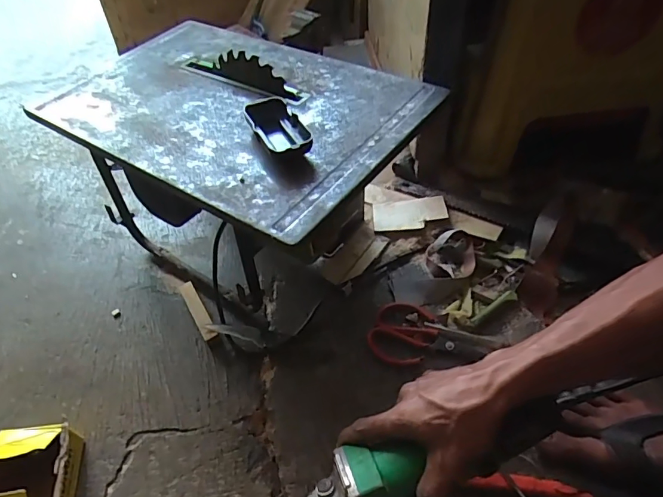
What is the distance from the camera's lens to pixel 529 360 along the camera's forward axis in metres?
0.37

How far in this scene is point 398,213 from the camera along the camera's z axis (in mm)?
779

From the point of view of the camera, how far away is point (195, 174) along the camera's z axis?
1.654 ft

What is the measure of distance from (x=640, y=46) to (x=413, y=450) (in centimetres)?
69.7

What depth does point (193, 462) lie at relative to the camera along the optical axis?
1.723ft

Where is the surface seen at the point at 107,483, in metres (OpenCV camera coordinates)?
(-0.269, 0.283, 0.509)

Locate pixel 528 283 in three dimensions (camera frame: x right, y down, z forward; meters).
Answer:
(0.280, 0.052, 0.668)

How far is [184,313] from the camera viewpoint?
0.67 m

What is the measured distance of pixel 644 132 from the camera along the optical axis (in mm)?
815

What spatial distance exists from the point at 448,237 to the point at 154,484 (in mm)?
534

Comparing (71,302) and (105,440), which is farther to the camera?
(71,302)

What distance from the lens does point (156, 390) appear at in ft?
1.91

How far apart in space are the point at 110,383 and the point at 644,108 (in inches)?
36.76

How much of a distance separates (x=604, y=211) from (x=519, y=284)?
8.38 inches

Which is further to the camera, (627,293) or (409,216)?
(409,216)

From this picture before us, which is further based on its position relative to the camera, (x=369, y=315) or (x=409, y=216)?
(x=409, y=216)

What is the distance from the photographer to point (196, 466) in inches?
20.53

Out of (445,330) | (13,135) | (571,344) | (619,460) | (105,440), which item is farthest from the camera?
(13,135)

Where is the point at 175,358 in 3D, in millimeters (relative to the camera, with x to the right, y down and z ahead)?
(-219, 156, 614)

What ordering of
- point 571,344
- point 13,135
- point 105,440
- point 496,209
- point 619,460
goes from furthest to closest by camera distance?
point 13,135 → point 496,209 → point 105,440 → point 619,460 → point 571,344

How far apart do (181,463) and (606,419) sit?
496 mm

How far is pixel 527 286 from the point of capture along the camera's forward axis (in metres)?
0.67

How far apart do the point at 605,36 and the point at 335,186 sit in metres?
0.51
